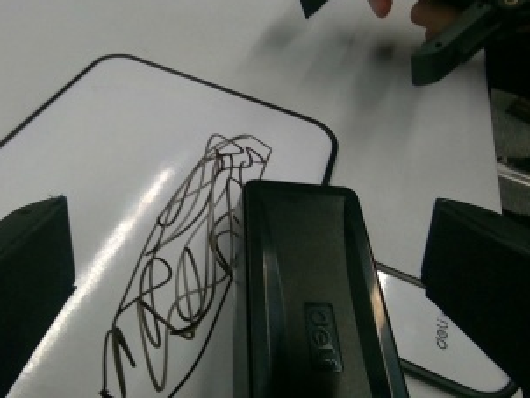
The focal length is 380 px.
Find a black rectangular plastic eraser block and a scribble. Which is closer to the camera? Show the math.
Black rectangular plastic eraser block: at (316, 349), depth ≈ 11.5 cm
Scribble: at (181, 274), depth ≈ 15.8 cm
Comparison: 11.5 < 15.8
Closer: black rectangular plastic eraser block
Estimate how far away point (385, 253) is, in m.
0.178
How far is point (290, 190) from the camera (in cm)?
15.2
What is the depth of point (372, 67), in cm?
28.1
